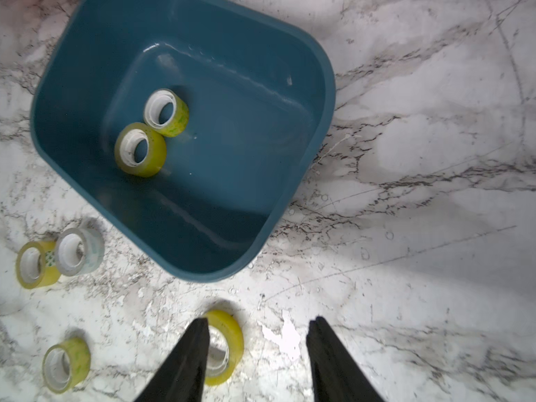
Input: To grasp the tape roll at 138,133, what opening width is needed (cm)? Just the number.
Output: 5.1
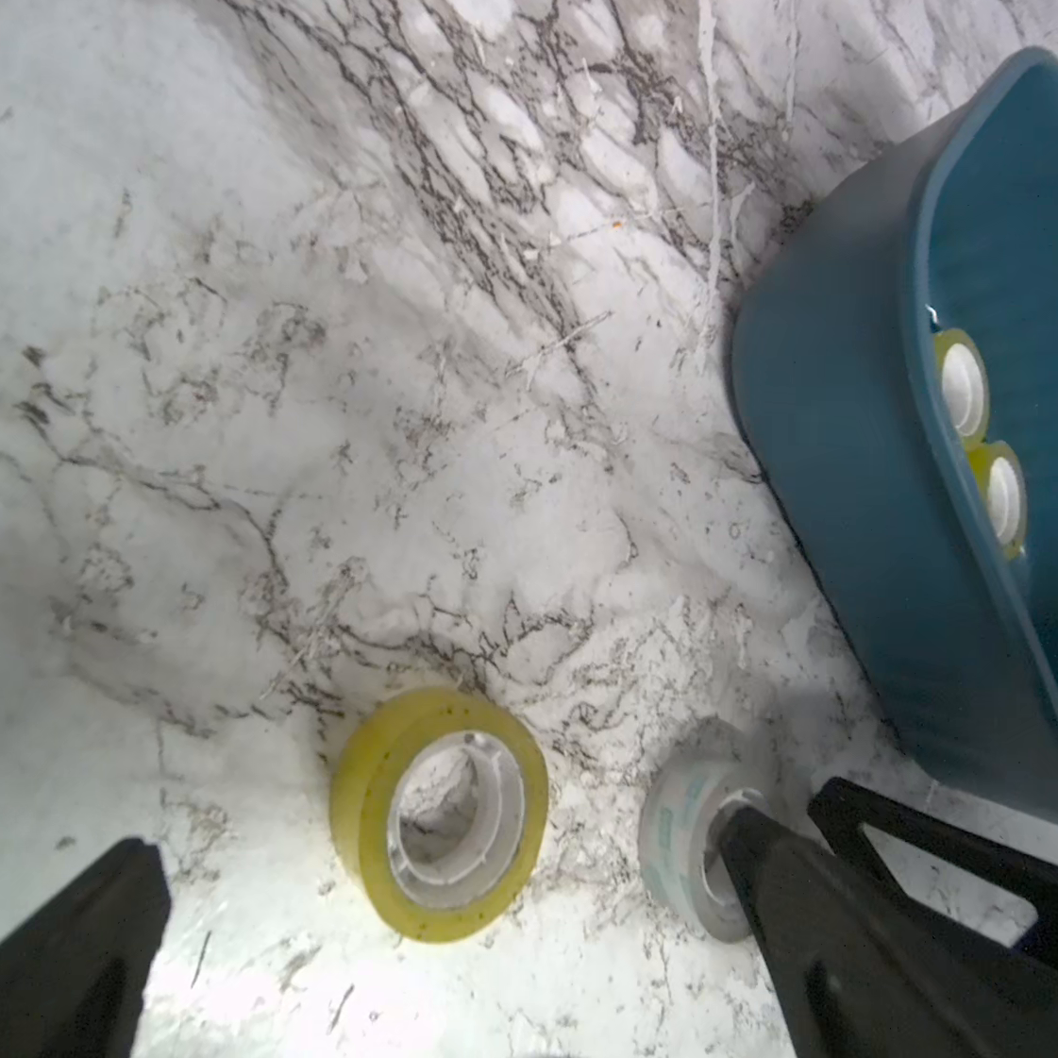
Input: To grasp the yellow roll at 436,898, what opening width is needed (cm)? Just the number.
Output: 4.8
